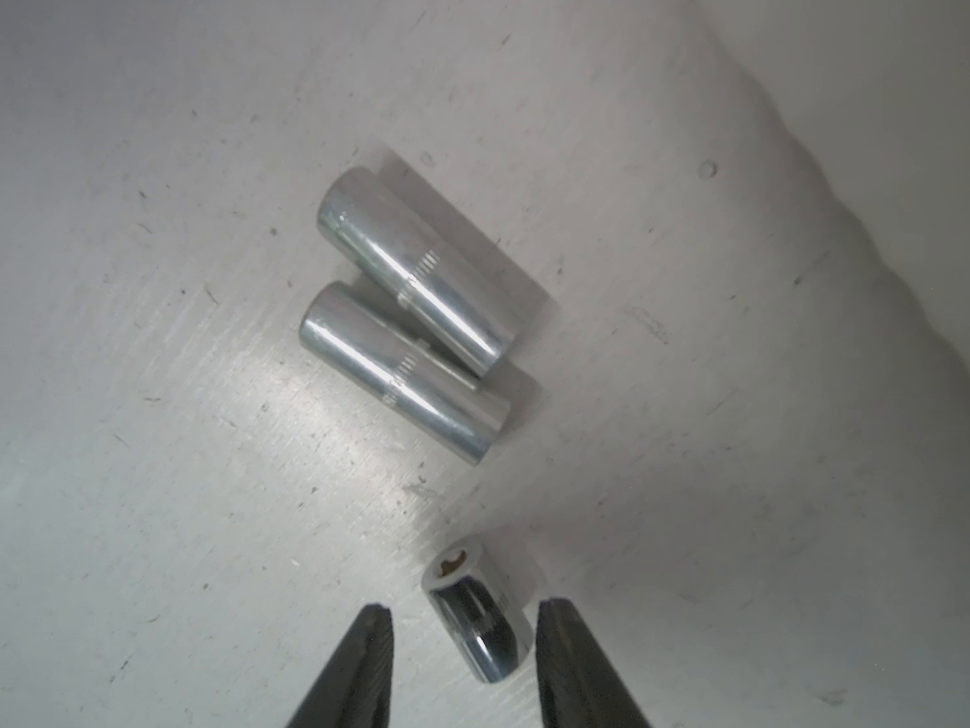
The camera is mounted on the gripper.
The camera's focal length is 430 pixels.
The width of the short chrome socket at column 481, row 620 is 0.02 m.
